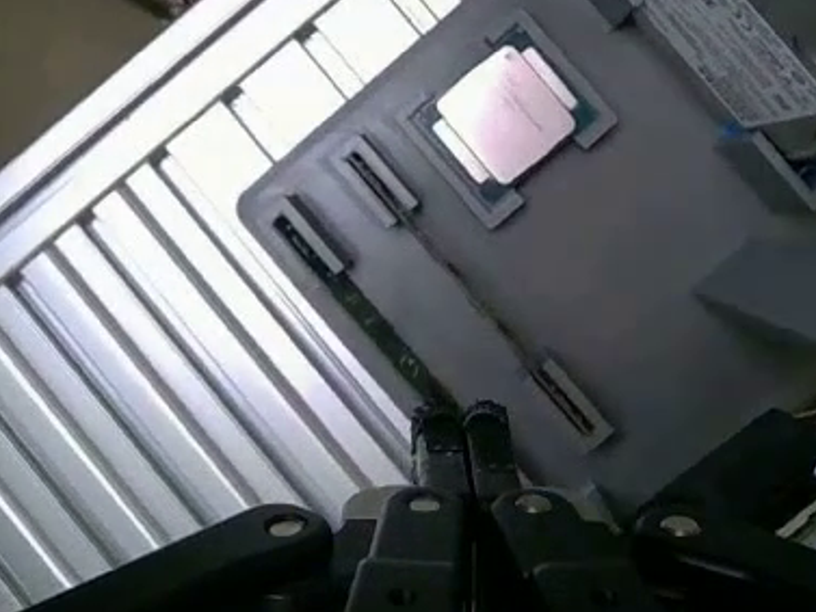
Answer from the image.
In image terms, the vertical direction the hard drive at <795, 9> must move to reach the ram at <377, 327> is down.
the ram at <377, 327> is the destination; in depth from the camera, the hard drive at <795, 9> goes farther
In this shot, the vertical image direction of the grey tray at <654, 213> with respect to the ram at <377, 327> is up.
Pushing the hard drive at <795, 9> to the silver processor chip at <511, 115> moves it, in depth from the camera, farther
In image terms, the vertical direction the hard drive at <795, 9> must move to reach the silver processor chip at <511, 115> is down.
If the ram at <377, 327> were picked up and set down at the silver processor chip at <511, 115>, it would have traveled across the image to the right.
